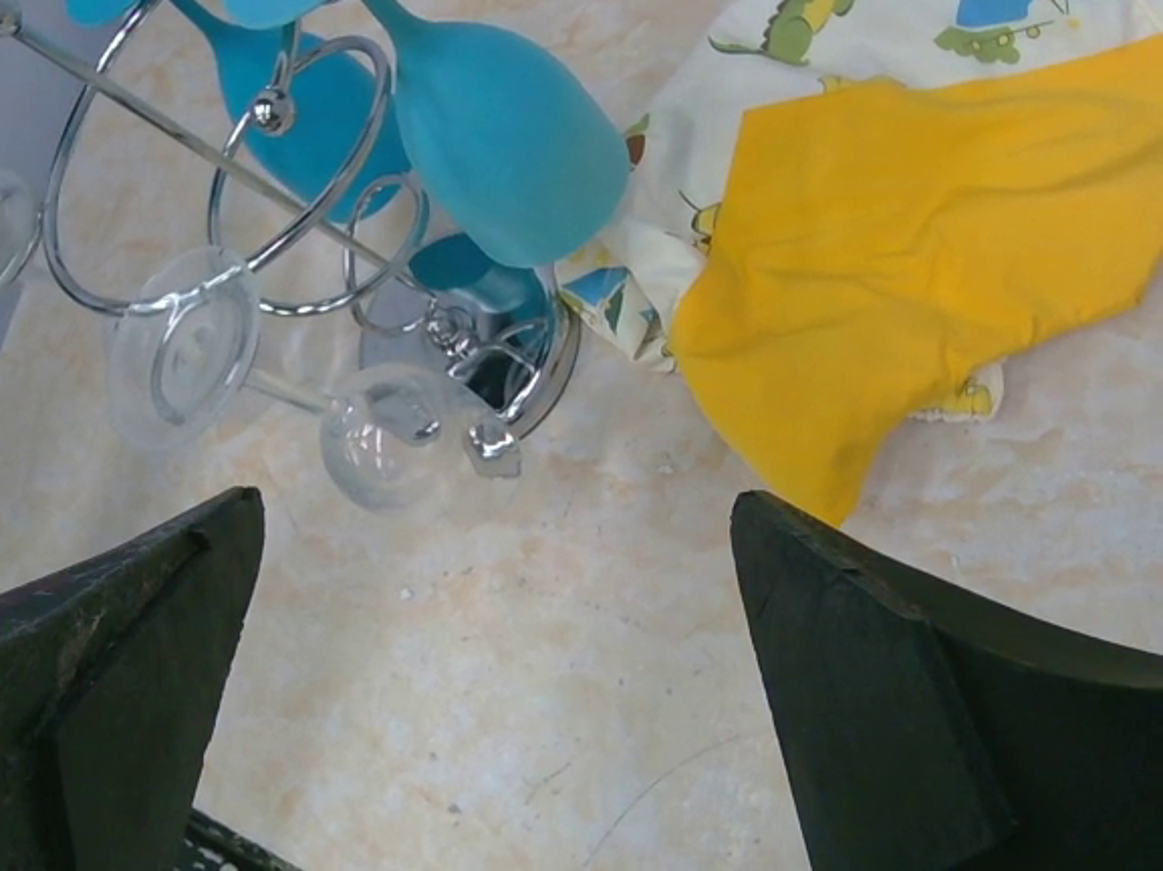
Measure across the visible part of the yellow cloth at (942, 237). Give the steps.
Physical span: about 14.3 cm
Edges: (837, 93), (1023, 347)
Apparent span = sqrt((1023 - 837)^2 + (347 - 93)^2) = 315 px
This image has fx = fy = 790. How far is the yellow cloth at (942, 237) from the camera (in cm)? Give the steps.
Depth = focal length * physical span / apparent span = 790 * 14.3 / 315 = 35.9 cm
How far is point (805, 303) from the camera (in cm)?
36.0
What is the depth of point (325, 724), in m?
0.465
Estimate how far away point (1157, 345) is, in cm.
33.1
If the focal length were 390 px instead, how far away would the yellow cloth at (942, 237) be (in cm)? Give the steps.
Depth = focal length * physical span / apparent span = 390 * 14.3 / 315 = 17.7 cm
